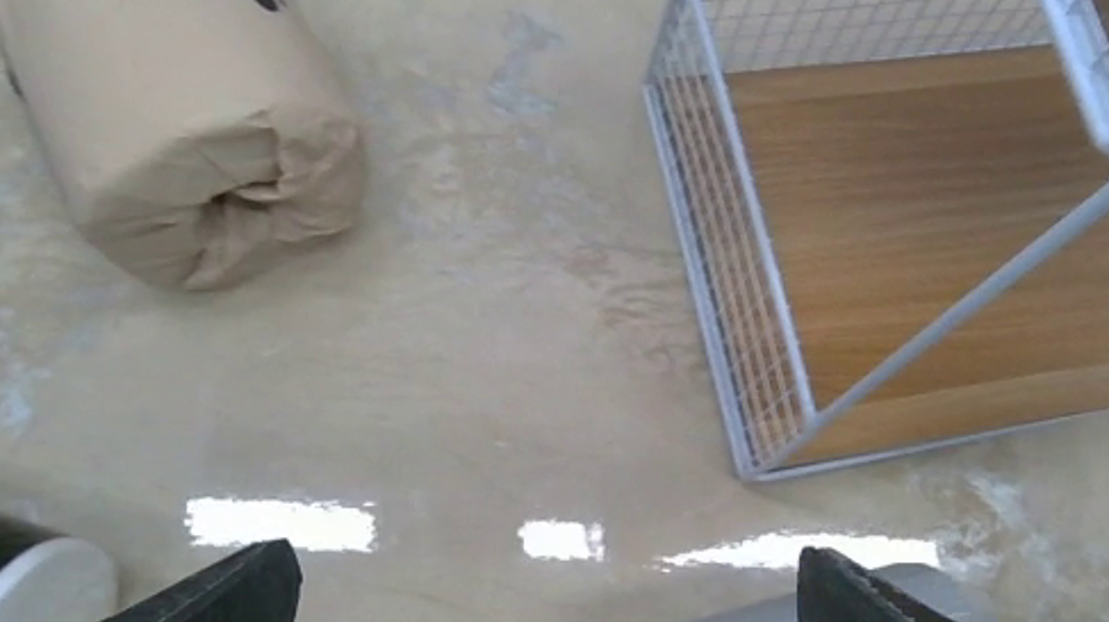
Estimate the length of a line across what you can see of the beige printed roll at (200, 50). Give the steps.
True span ≈ 10.1 cm
Edges: (33, 126), (298, 6)
Span in pixels = sqrt((298 - 33)^2 + (126 - 6)^2) = 291 px
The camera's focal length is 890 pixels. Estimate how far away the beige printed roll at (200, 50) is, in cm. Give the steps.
Distance from the camera = focal length * true span / span in pixels = 890 * 10.1 / 291 = 30.9 cm
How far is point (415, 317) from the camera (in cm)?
37.9
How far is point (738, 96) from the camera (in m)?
0.415
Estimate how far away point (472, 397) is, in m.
0.373
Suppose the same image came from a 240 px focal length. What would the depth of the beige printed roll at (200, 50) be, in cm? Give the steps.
Distance from the camera = focal length * true span / span in pixels = 240 * 10.1 / 291 = 8.3 cm
